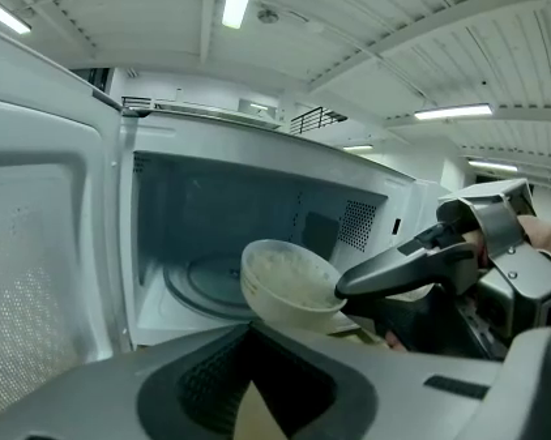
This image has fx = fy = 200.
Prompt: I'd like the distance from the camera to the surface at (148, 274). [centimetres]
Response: around 23.0 cm

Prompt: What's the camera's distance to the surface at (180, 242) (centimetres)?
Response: around 38.3 cm

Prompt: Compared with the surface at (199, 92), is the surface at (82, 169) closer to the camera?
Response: yep

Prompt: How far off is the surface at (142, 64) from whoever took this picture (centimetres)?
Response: around 225.7 cm

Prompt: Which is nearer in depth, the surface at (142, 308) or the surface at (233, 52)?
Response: the surface at (142, 308)

